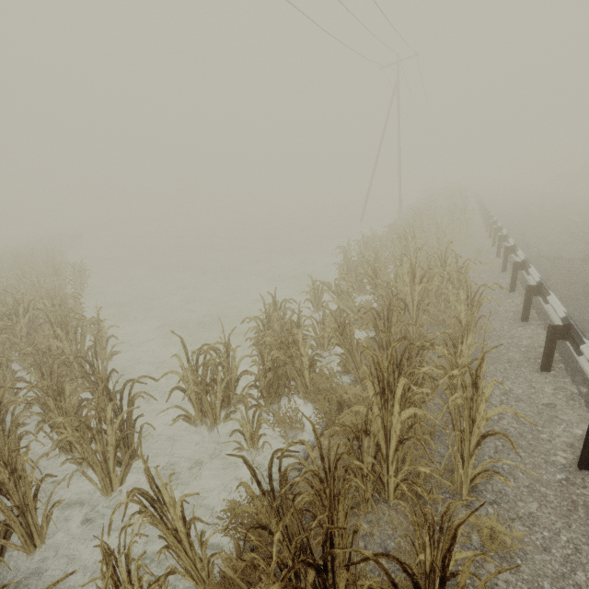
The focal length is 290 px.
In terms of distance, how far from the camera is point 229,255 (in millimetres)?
23031

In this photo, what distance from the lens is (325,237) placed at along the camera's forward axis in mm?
25625

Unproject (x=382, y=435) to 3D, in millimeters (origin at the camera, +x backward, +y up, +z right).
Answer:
(-2990, -1434, 892)

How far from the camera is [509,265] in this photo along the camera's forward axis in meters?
10.4

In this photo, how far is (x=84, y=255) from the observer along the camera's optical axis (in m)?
29.8

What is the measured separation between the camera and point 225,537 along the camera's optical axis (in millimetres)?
3559

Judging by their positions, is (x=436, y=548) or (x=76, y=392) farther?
(x=76, y=392)

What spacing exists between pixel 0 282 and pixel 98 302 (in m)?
3.65

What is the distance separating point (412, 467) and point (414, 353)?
340cm

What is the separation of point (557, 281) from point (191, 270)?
714 inches

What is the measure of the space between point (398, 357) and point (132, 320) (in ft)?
33.1

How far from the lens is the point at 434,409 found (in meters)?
4.49

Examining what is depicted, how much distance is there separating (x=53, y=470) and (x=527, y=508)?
21.4 ft

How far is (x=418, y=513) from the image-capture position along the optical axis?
3141 millimetres

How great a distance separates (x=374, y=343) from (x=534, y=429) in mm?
3112

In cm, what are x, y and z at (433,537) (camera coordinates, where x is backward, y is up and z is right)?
(-210, -173, 99)

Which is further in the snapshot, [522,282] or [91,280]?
[91,280]

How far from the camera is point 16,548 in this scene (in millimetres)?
3254

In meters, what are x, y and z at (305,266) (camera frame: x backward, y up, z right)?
(-17.05, 1.62, 0.61)

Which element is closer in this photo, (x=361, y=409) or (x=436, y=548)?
(x=436, y=548)

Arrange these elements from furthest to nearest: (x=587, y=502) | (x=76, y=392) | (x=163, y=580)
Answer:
(x=76, y=392) > (x=587, y=502) > (x=163, y=580)

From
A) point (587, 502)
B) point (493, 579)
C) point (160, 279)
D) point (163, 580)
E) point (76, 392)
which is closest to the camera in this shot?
point (163, 580)
